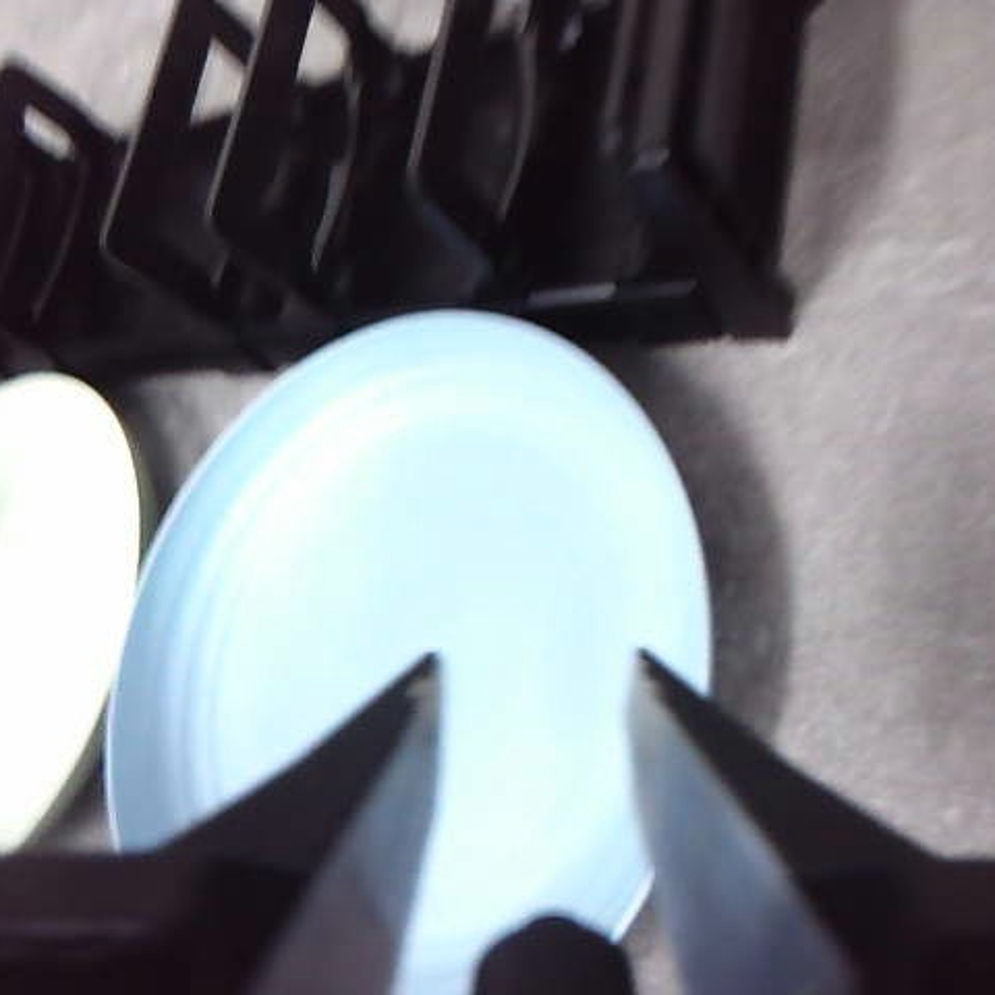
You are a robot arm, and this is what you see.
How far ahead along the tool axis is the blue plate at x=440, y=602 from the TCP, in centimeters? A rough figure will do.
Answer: 13 cm along the approach axis.
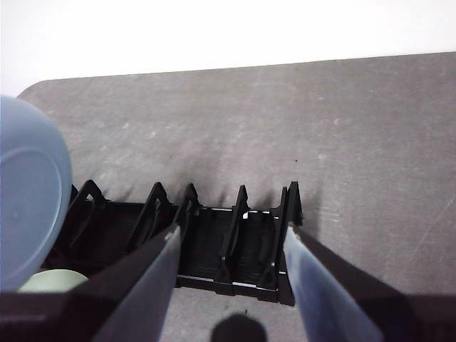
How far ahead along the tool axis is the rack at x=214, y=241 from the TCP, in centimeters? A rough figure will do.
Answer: 25 cm along the approach axis.
